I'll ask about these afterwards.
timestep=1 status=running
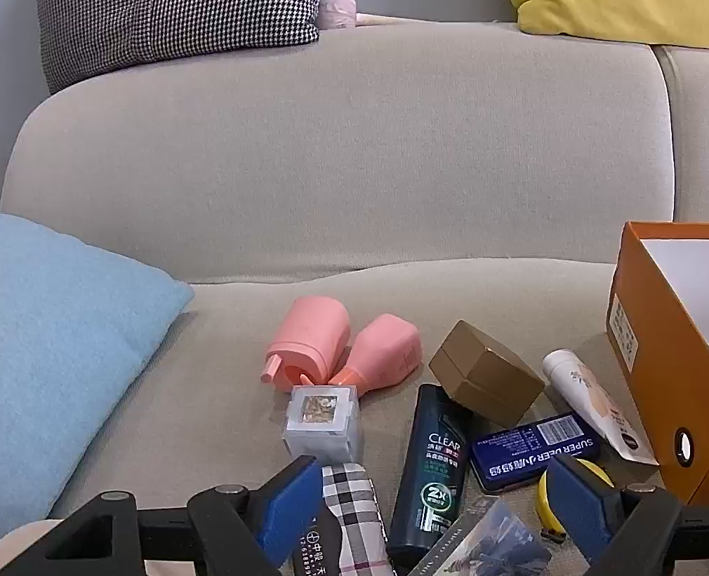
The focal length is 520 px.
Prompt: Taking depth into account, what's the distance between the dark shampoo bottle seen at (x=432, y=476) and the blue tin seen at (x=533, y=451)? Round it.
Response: 7 centimetres.

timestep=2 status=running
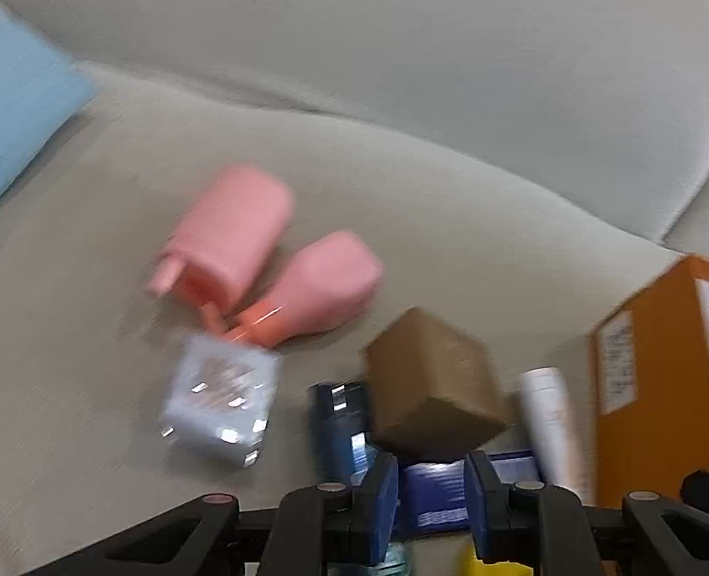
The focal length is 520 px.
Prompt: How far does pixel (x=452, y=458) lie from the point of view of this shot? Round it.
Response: 25 centimetres.

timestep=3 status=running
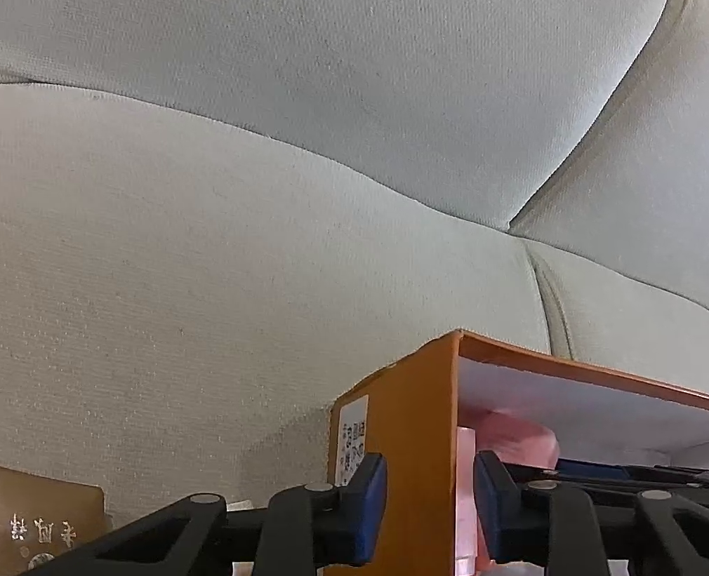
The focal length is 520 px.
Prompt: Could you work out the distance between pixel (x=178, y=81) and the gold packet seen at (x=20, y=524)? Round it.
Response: 26 centimetres.

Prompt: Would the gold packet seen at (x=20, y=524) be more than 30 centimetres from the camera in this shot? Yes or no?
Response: No.

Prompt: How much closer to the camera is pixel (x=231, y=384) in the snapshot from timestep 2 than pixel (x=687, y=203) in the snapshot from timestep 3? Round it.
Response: 21 centimetres.

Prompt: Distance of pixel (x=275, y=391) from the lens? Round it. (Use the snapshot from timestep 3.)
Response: 26 centimetres.

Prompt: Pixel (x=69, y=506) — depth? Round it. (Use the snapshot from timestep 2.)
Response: 22 centimetres.

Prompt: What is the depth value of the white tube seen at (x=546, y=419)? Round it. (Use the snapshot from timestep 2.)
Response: 27 centimetres.

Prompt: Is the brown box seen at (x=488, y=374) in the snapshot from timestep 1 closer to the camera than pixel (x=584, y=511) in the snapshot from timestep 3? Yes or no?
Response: No.

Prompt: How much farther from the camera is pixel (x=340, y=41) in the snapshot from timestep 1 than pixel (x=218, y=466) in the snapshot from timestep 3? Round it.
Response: 33 centimetres.

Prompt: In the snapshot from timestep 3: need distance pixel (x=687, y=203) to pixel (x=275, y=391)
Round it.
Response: 42 centimetres.

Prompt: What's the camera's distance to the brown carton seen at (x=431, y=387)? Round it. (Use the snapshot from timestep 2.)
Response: 23 centimetres.

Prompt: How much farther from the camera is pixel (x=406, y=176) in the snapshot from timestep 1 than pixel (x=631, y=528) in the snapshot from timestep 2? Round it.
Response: 50 centimetres.

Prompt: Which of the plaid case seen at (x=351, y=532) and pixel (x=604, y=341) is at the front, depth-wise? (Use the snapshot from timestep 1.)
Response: The plaid case seen at (x=351, y=532).

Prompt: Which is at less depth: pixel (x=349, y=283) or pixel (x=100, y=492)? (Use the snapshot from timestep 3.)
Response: Pixel (x=100, y=492).

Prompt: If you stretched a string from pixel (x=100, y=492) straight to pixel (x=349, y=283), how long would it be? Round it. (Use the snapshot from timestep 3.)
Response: 19 centimetres.

